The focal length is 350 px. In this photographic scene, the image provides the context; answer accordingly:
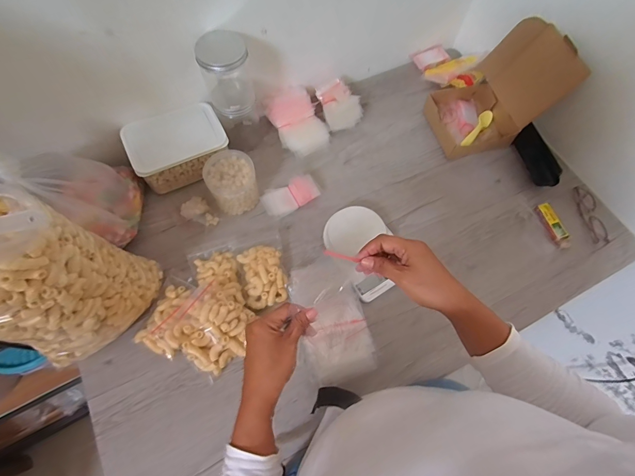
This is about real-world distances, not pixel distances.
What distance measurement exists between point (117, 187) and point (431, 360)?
664 mm

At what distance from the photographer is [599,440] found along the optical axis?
8.95 inches

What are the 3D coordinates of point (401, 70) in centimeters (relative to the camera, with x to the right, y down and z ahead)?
(21.8, -43.2, 89.2)

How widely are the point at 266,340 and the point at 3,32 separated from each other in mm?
580

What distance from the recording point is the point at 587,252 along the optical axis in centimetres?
70.6

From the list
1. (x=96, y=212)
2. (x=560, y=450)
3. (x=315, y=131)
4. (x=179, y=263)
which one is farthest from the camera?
(x=315, y=131)

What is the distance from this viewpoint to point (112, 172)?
660 millimetres

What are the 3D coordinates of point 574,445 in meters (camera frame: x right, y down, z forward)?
(0.167, 0.135, 0.225)

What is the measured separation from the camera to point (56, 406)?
3.352 feet

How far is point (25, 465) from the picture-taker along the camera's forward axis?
110.0 centimetres

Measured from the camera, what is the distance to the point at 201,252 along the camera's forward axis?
0.68 m

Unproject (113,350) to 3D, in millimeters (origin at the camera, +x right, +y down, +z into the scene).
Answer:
(-362, 200, 627)

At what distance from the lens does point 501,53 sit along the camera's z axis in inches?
31.79

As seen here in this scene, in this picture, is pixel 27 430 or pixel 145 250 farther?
pixel 27 430

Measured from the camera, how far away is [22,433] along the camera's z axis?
98.6cm

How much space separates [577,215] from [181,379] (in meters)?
0.85

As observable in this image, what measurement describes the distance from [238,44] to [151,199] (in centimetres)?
36.5

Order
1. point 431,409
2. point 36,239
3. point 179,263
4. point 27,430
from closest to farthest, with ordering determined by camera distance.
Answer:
point 431,409 < point 36,239 < point 179,263 < point 27,430

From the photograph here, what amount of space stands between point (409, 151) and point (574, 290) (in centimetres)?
44.1

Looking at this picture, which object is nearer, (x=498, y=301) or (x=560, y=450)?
(x=560, y=450)

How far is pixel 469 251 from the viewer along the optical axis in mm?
731

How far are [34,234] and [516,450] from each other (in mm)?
486

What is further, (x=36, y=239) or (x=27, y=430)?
(x=27, y=430)
